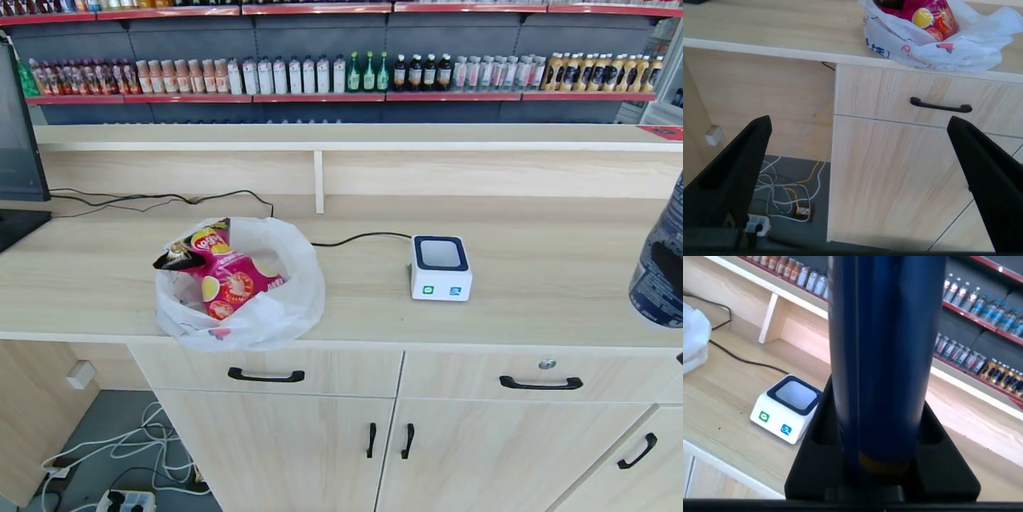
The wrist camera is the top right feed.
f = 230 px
### Quick one: depth of the spot at pixel [706, 129]?
[1] 2.462 m [2] 1.165 m [3] 0.551 m
2

### Quick one: depth of the bag seen at [972, 43]?
[1] 0.820 m [2] 0.385 m
2

### Quick one: depth of the spot at pixel [723, 67]?
[1] 0.599 m [2] 0.992 m
2

### Quick one: depth of the spot at pixel [826, 102]?
[1] 0.726 m [2] 1.083 m
2

### Quick one: depth of the spot at pixel [829, 148]?
[1] 1.282 m [2] 2.094 m
1

